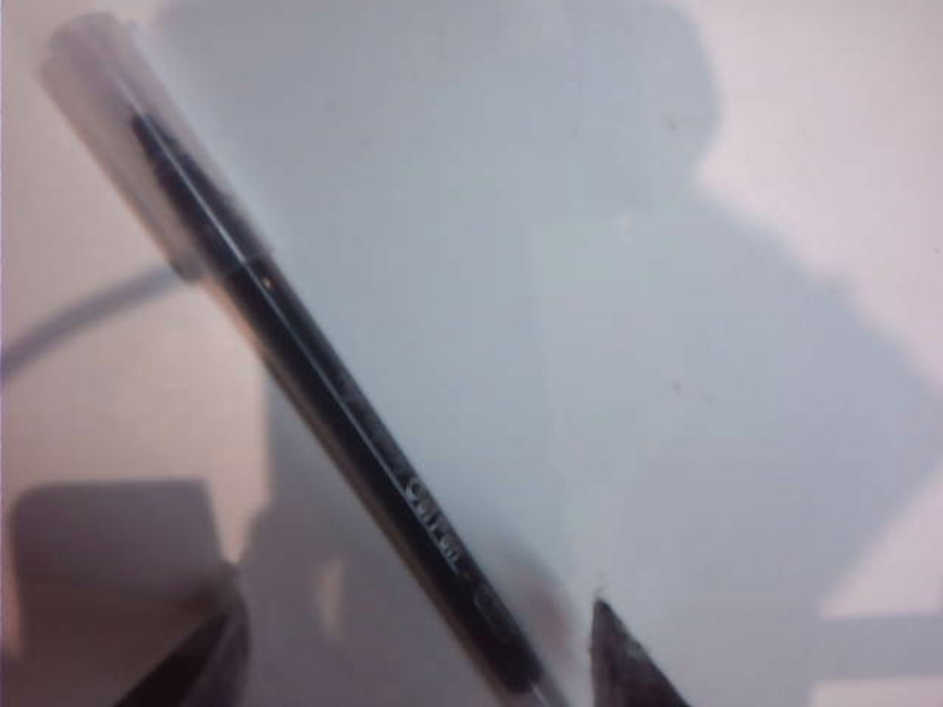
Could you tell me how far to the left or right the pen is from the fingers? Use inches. left by 1.6 inches
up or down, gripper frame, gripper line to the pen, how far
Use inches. up by 2.4 inches
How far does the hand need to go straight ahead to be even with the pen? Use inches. 1.4 inches
